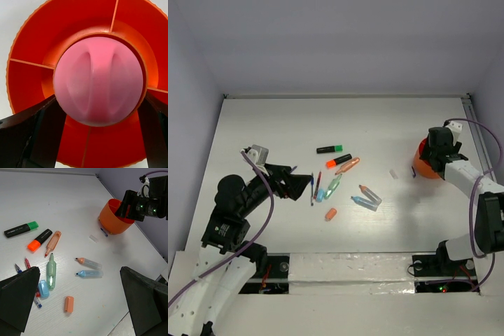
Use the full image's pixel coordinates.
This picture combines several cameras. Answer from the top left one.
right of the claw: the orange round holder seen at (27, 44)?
nope
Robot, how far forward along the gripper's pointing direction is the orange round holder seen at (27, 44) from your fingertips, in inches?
about 1.1 in
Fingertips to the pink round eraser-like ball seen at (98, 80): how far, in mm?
about 65 mm
